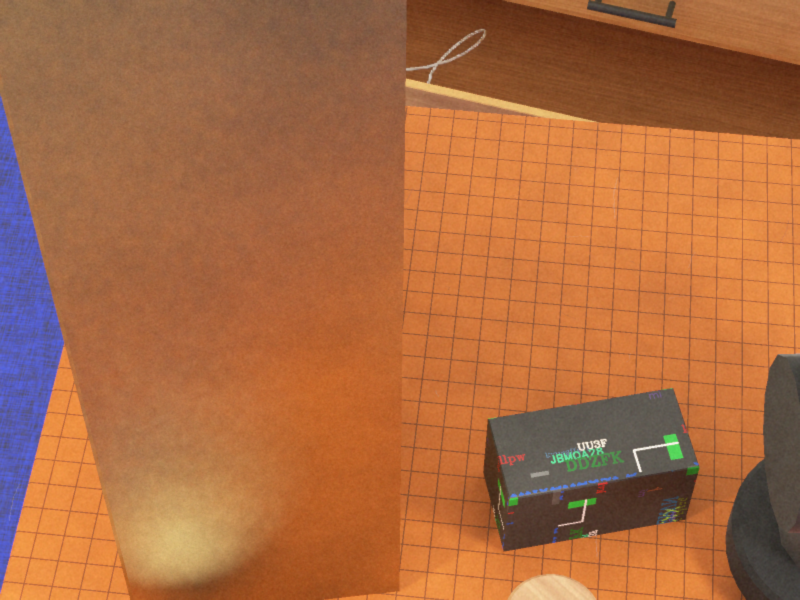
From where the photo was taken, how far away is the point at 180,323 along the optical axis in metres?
0.954

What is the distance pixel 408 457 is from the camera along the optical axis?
1.299m

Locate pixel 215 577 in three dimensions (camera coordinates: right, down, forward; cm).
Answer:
(-11.8, 17.8, 119.0)

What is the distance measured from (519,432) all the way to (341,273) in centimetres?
32.6

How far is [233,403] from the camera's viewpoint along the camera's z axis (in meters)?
1.023

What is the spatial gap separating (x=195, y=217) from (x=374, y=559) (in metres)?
0.384

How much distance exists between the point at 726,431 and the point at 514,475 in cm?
19.0

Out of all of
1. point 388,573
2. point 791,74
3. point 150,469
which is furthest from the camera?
point 791,74

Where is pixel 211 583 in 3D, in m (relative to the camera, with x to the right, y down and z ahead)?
(-0.122, 0.183, 1.196)

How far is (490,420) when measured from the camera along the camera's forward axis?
1231 millimetres

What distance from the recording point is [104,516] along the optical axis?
1271 mm

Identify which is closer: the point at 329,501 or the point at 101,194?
the point at 101,194

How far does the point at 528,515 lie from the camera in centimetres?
122.0

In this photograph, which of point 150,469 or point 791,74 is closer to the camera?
point 150,469

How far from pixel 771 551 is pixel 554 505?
146 millimetres

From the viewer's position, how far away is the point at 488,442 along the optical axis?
124.6cm

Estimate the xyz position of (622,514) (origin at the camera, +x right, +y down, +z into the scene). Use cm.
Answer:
(15.0, 14.4, 124.6)

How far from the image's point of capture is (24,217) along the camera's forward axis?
8.037 feet

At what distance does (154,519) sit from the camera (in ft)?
3.669

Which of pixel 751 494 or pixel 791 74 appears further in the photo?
pixel 791 74

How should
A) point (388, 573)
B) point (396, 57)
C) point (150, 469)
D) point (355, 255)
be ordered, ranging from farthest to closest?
1. point (388, 573)
2. point (150, 469)
3. point (355, 255)
4. point (396, 57)

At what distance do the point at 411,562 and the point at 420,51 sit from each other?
1.141 m

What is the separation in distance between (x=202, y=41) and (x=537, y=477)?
0.507 m
